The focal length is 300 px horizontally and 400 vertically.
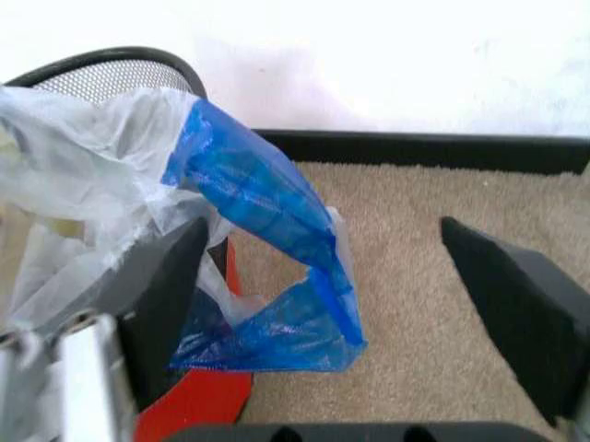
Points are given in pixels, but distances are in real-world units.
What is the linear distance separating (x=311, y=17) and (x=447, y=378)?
1.268 ft

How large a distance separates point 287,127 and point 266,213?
0.415 m

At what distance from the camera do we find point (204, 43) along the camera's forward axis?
45.6cm

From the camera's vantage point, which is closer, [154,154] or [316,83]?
[154,154]

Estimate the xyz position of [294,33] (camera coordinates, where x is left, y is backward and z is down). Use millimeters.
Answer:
(-6, -422, -202)

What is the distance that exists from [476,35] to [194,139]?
41.0 centimetres

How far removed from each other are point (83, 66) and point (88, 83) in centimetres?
1.1

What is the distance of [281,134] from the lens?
525 millimetres

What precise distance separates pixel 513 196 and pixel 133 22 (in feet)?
2.046

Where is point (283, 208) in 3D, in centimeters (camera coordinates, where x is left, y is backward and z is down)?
(0.3, -12.4, -0.5)

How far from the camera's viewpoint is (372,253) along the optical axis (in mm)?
446

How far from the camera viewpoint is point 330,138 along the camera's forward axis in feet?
1.675

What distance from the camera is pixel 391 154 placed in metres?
0.506

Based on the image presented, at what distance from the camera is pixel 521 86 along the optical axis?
40.5 centimetres

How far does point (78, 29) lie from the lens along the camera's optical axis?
1.580ft

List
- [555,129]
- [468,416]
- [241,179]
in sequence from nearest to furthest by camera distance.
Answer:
1. [241,179]
2. [468,416]
3. [555,129]

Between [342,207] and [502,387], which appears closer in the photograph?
[502,387]

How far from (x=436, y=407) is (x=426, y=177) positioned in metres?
0.277

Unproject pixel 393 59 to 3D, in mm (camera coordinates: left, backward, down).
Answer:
(-145, -418, -173)

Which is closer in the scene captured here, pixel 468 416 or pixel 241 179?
pixel 241 179

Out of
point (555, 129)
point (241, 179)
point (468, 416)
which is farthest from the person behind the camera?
point (555, 129)

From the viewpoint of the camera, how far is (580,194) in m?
0.445

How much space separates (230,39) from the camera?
1.460ft
